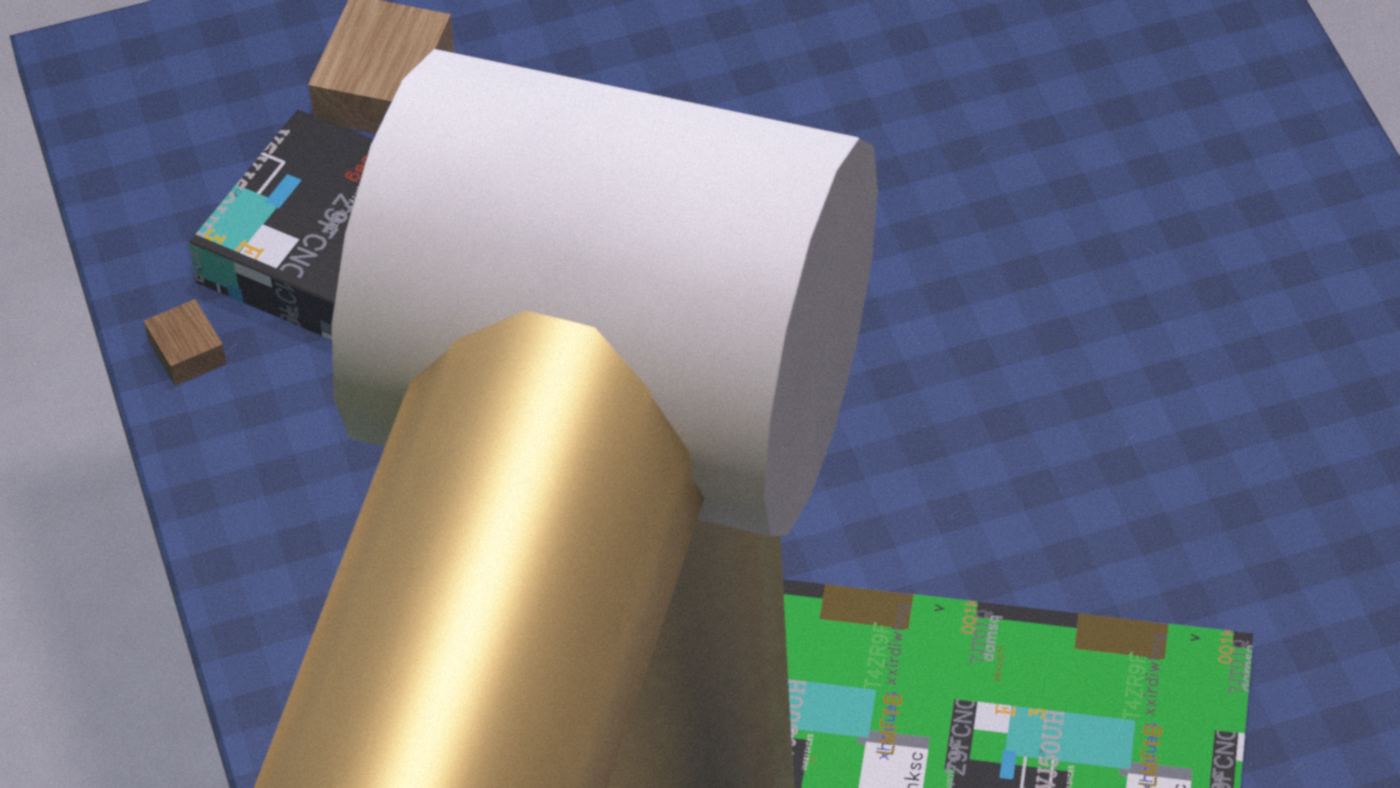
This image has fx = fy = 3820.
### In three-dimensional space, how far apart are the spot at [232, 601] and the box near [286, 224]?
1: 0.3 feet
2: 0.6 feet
2

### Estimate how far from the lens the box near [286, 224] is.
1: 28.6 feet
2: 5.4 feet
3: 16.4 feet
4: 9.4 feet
2

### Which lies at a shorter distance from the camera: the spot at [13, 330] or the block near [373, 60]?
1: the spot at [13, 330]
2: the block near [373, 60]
2

